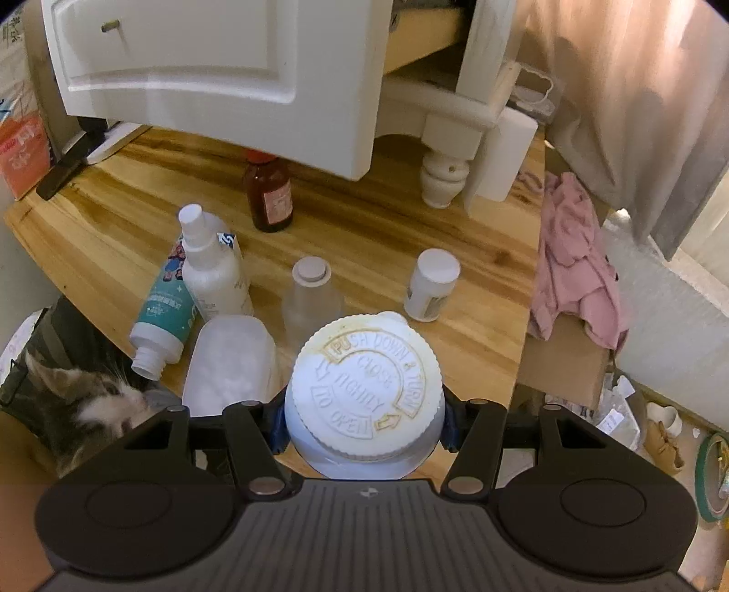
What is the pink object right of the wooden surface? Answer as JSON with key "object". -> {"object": "cloth"}
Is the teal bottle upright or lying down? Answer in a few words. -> lying down
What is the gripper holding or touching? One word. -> bottle
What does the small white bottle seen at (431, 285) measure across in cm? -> 3.3 centimeters
